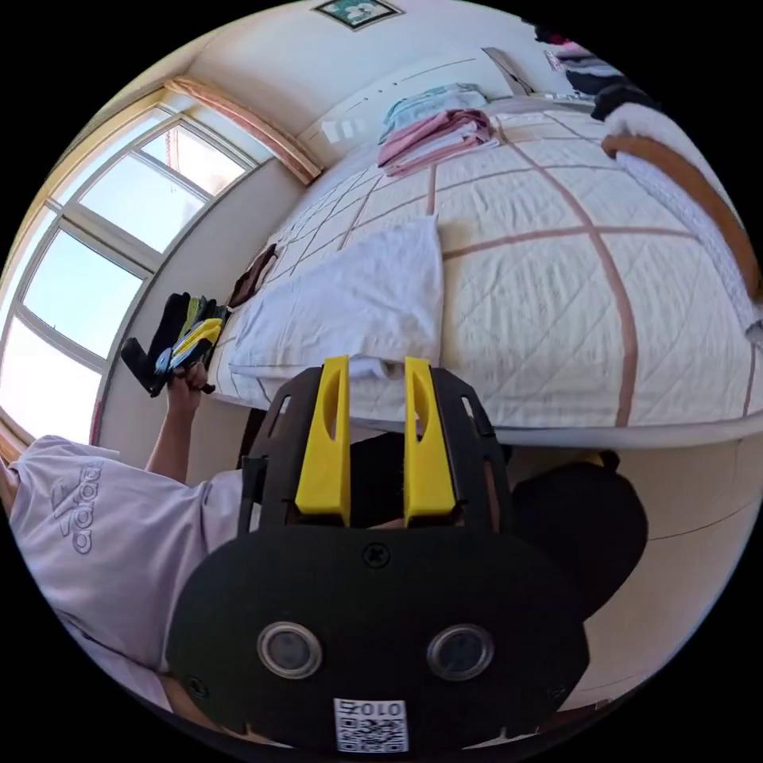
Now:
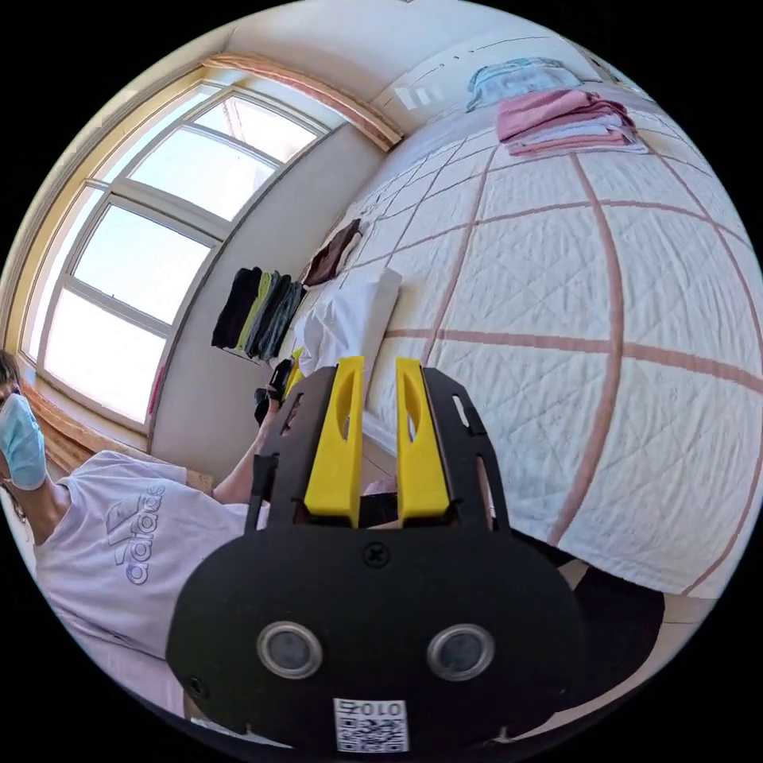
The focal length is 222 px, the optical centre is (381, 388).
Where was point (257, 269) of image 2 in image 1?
[186, 295]
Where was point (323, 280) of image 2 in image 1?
[244, 300]
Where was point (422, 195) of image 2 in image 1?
[324, 219]
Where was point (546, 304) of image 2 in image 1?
[381, 258]
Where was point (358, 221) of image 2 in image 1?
[274, 245]
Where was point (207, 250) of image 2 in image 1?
[139, 282]
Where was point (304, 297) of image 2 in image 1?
[229, 318]
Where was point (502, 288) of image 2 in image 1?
[359, 261]
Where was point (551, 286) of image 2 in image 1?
[385, 247]
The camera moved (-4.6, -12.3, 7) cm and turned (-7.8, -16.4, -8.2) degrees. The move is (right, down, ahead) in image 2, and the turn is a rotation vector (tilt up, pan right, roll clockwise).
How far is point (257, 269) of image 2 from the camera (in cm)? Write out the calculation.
Same point in image 1: (186, 295)
Lens distortion: too large to triangulate
Depth ≈ 73.2 cm
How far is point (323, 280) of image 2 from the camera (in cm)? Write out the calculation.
Same point in image 1: (244, 300)
Lens distortion: too large to triangulate
Depth ≈ 67.6 cm
